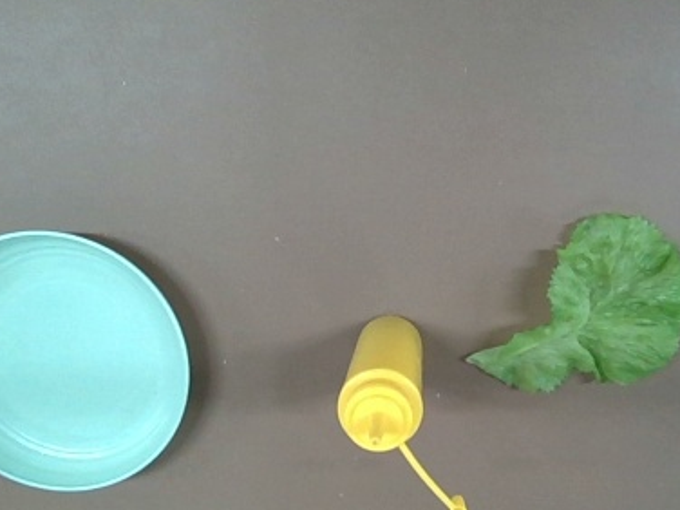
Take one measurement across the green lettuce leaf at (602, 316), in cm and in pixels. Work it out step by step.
Real size: about 14.0 cm
Opposite edges: (542, 391), (666, 240)
Size in the image = sqrt((666 - 542)^2 + (391 - 240)^2) = 195 px
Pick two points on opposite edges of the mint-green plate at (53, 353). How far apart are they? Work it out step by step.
Real size: about 19.5 cm
Opposite edges: (53, 232), (53, 489)
Size in the image = 489 - 232 = 257 px
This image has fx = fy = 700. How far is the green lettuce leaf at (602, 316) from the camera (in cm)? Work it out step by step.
Distance from the camera = focal length * real size / size in the image = 700 * 14.0 / 195 = 50.3 cm
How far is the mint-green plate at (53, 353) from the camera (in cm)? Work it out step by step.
Distance from the camera = focal length * real size / size in the image = 700 * 19.5 / 257 = 53.1 cm
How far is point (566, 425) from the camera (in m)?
0.533
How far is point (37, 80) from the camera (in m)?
0.484
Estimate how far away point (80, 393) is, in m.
0.529
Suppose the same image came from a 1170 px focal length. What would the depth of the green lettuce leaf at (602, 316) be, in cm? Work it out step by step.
Distance from the camera = focal length * real size / size in the image = 1170 * 14.0 / 195 = 84.0 cm
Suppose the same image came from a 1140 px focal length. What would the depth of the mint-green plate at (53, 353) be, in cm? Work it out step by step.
Distance from the camera = focal length * real size / size in the image = 1140 * 19.5 / 257 = 86.5 cm
